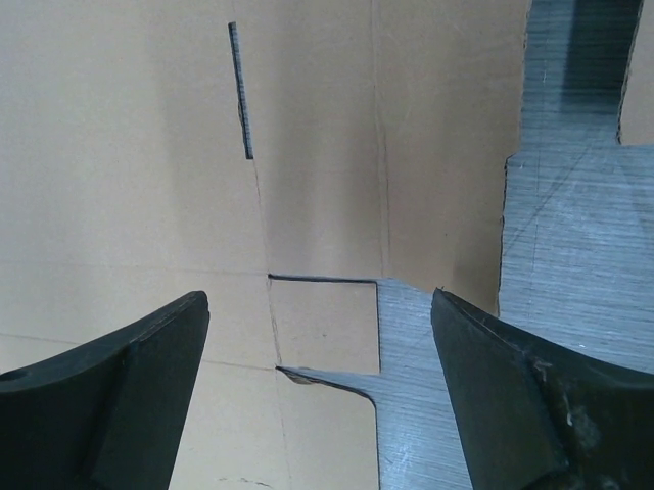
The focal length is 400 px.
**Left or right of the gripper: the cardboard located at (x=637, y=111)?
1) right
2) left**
1) right

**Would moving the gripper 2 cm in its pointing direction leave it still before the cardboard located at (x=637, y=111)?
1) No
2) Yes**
2) Yes

